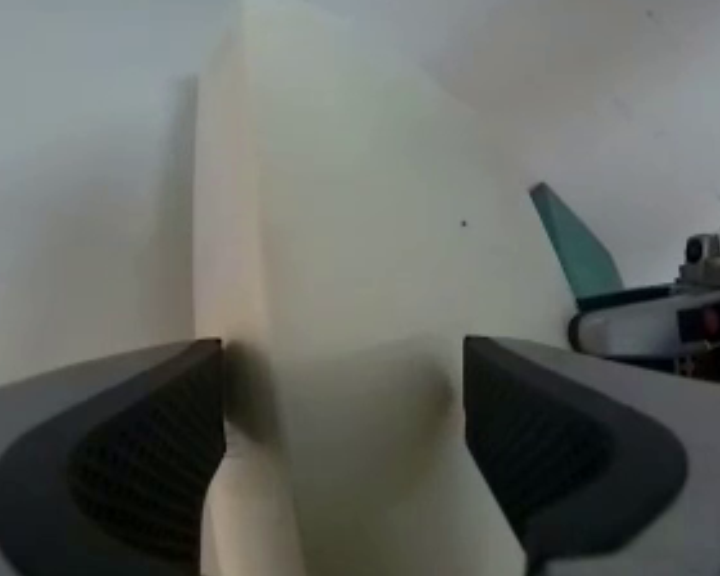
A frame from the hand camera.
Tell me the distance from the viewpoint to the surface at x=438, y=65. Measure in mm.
about 442 mm
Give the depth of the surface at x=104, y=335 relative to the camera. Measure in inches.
about 6.5 in
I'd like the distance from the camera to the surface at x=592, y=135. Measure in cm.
about 45.0 cm
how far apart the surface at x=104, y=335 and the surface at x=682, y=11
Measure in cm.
about 63.4 cm
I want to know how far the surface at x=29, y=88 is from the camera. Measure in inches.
about 6.5 in
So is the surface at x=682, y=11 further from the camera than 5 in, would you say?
yep
